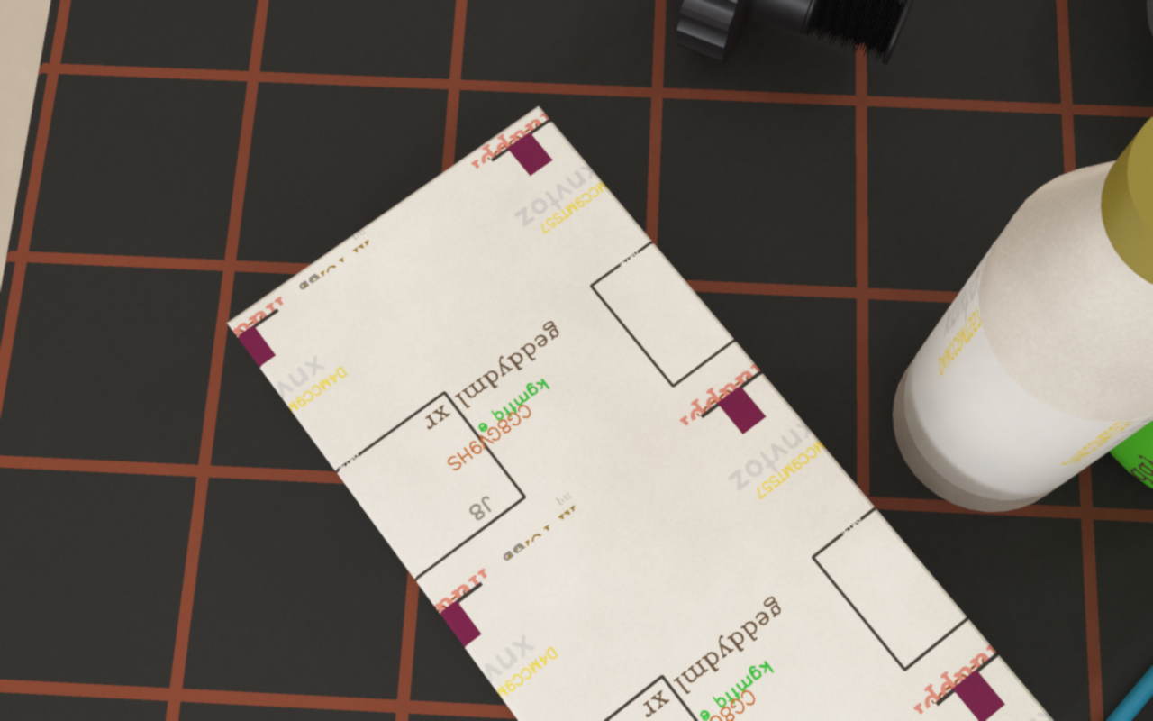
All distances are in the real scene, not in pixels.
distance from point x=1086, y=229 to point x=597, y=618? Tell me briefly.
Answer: The distance separating point x=1086, y=229 and point x=597, y=618 is roughly 13.5 centimeters.
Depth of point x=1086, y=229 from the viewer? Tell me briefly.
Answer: Along the camera's viewing axis, point x=1086, y=229 is 25.6 centimeters out.
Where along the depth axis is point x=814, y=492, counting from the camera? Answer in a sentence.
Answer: The estimated depth of point x=814, y=492 from the camera is 33.4 centimeters.
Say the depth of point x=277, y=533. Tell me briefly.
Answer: Point x=277, y=533 is at a depth of 37.4 centimeters.
